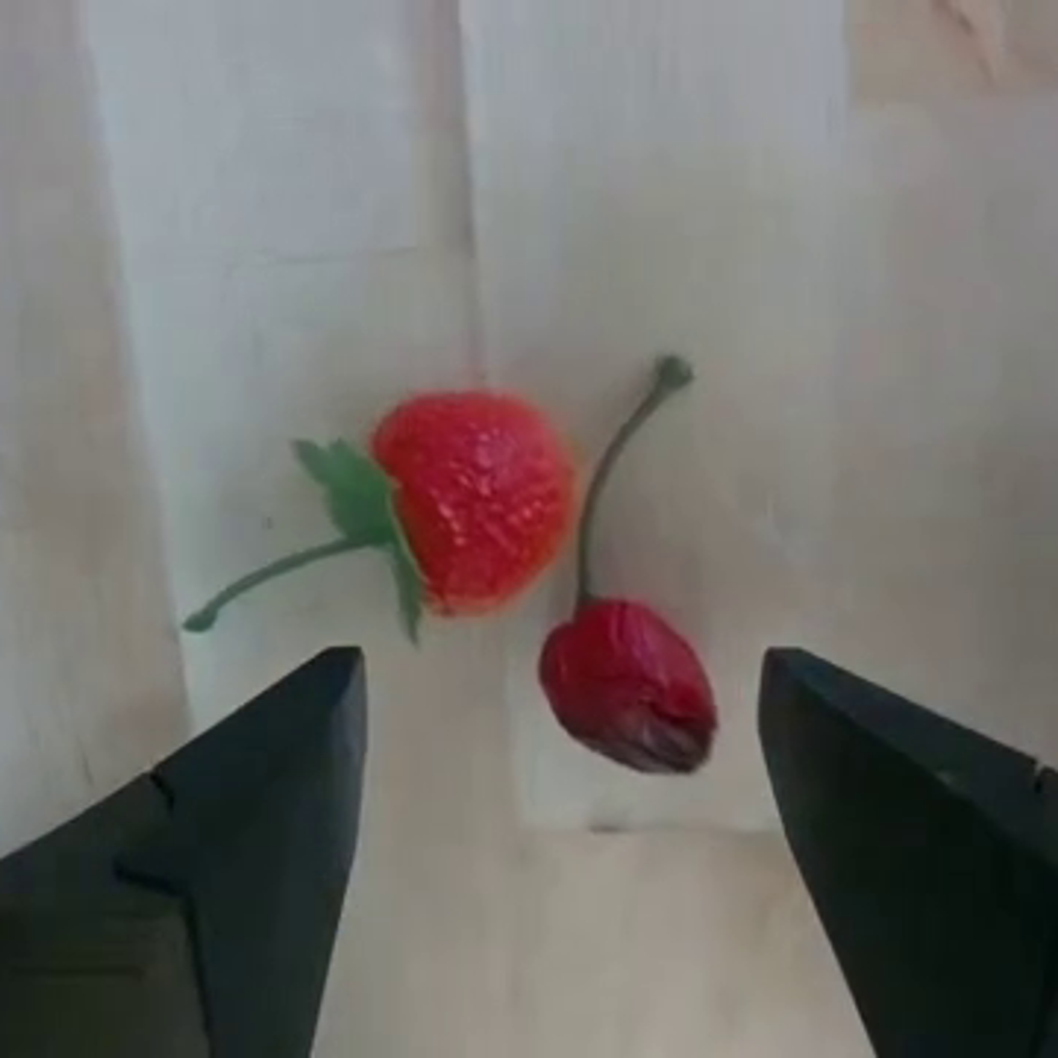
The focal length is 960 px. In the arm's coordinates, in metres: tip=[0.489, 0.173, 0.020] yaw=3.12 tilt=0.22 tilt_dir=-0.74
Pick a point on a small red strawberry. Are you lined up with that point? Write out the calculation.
Small red strawberry: pixel (454, 498)
Spot straight below the gripper: (597, 674)
Offset right in the image ≈ -0.016 m
Offset up in the image ≈ 0.022 m
Image right, in the arm's axes = (cos(yaw), sin(yaw)) = (cos(3.12), sin(3.12)) = (-1.000, 0.022)
Image up, in the arm's axes = (-sin(yaw), cos(yaw)) = (-0.022, -1.000)
Move = offset right * image right + offset up * image up = -0.016 * (-1.000, 0.022) + 0.022 * (-0.022, -1.000) = (0.016, -0.022) m
Target = tip + move = (0.489, 0.173) + (0.016, -0.022) = (0.505, 0.151) m
Length of the move = sqrt(0.016^2 + (-0.022)^2) = 0.027 m
Lined up (within 0.02 m)? 0.027 >= 0.02, so no
